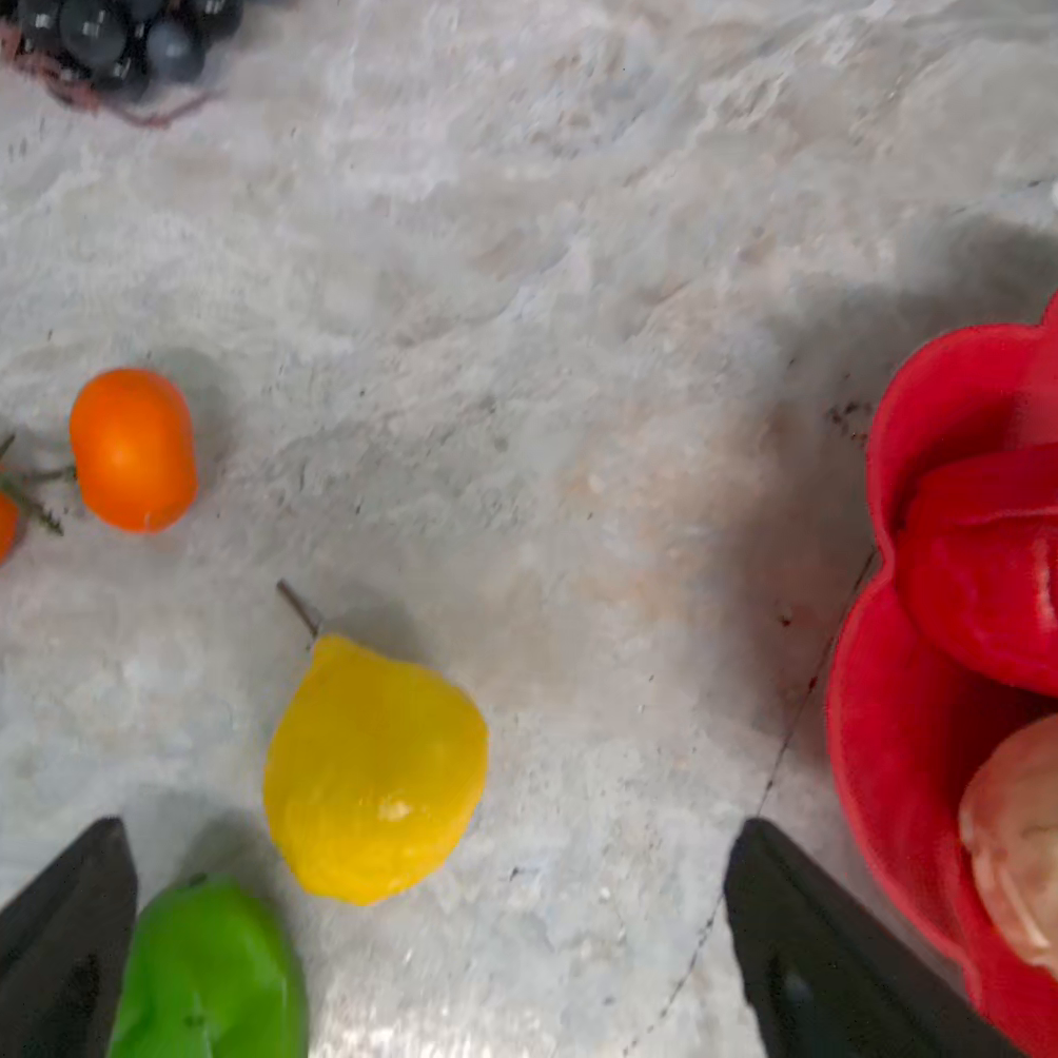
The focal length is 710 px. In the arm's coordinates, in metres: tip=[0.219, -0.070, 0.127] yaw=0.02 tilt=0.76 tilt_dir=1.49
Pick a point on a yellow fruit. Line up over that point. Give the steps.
Yellow fruit: at (375, 757)
Spot straight below the gripper: (392, 777)
Offset right in the picture: about -0.004 m
Offset up in the picture: about 0.004 m
Picture right, in the arm's axes = (cos(yaw), sin(yaw)) = (cos(0.02), sin(0.02)) = (1.000, 0.020)
Picture up, in the arm's axes = (-sin(yaw), cos(yaw)) = (-0.020, 1.000)
Move = offset right * picture right + offset up * picture up = -0.004 * (1.000, 0.020) + 0.004 * (-0.020, 1.000) = (-0.004, 0.004) m
New position = tip + move = (0.219, -0.070) + (-0.004, 0.004) = (0.215, -0.066) m
Distance to move = sqrt((-0.004)^2 + 0.004^2) = 0.006 m
Lined up to begin with (within 0.02 m)? 0.006 < 0.02, so yes
